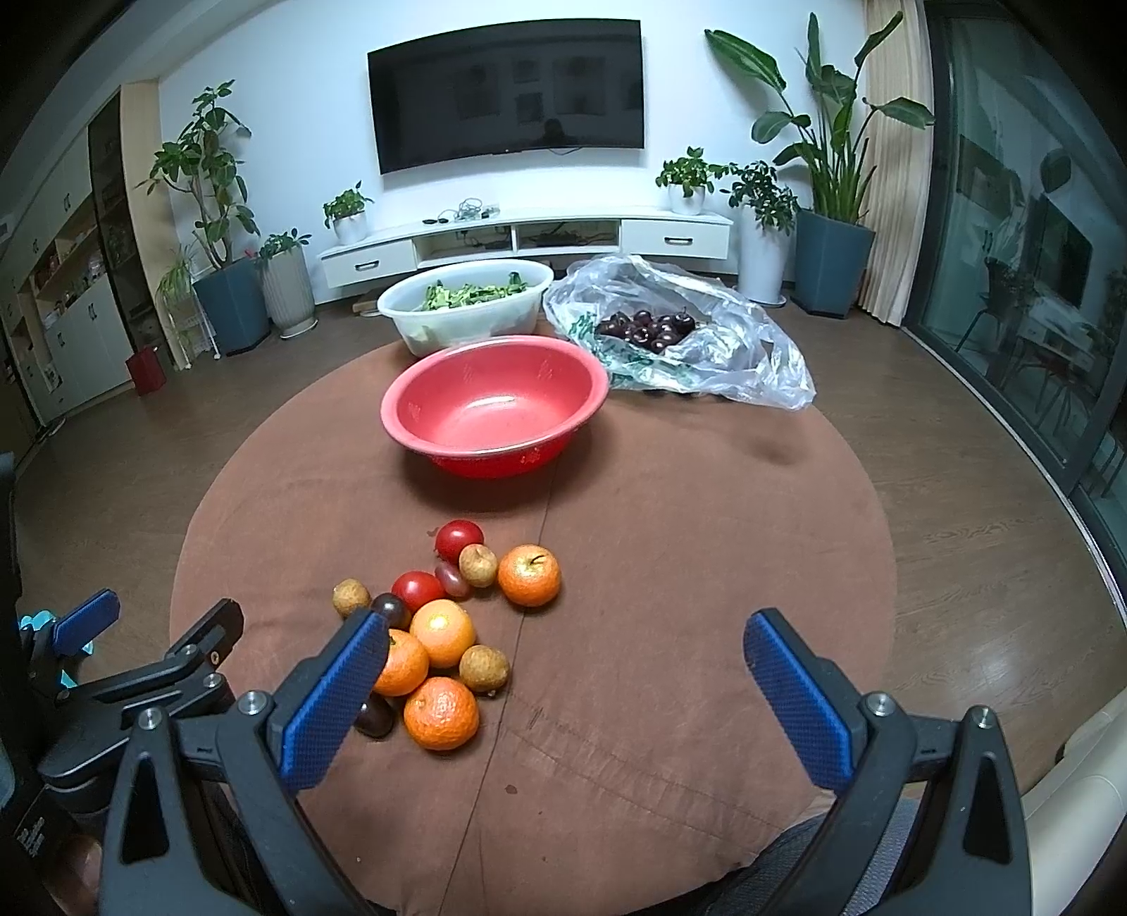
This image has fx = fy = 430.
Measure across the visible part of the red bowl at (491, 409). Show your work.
Actual span: about 18.0 cm
Edge pixels: (389, 434), (608, 381)
Apparent span = sqrt((608 - 389)^2 + (434 - 381)^2) = 225 px
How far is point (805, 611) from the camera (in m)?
0.245
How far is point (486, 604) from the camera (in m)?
0.265
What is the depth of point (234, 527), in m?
0.321
